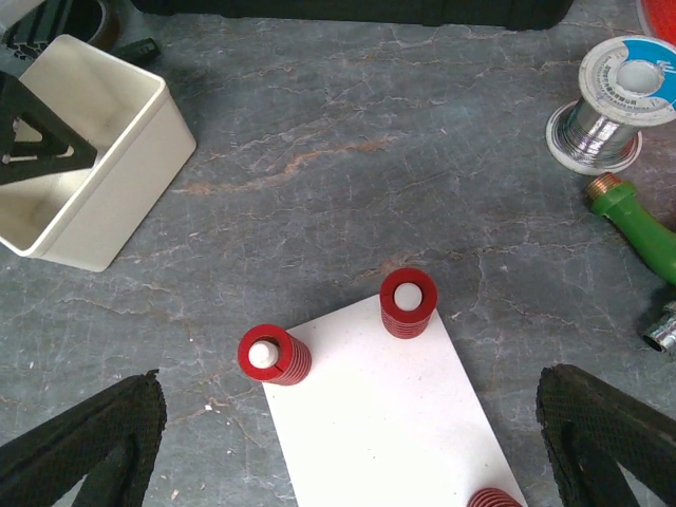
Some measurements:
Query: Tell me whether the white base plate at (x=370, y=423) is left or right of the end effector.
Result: Right
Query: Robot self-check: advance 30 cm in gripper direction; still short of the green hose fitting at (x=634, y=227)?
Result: Nope
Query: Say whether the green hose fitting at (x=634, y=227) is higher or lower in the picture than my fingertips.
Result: Higher
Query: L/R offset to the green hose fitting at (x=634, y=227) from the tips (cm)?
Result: Right 18.4 cm
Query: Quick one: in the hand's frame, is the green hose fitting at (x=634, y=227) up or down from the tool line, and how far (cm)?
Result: Down 2.9 cm
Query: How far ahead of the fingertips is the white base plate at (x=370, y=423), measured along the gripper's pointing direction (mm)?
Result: 102 mm
